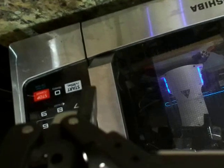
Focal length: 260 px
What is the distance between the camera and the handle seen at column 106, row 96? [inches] Roughly 9.7 in.
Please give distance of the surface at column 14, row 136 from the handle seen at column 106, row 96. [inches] Roughly 5.8 in in a straight line.
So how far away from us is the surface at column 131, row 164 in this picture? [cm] Depth: 8.3 cm.
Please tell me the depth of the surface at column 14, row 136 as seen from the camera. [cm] About 10.4 cm.
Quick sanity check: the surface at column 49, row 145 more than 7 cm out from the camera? yes
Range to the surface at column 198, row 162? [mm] Estimated at 93 mm.
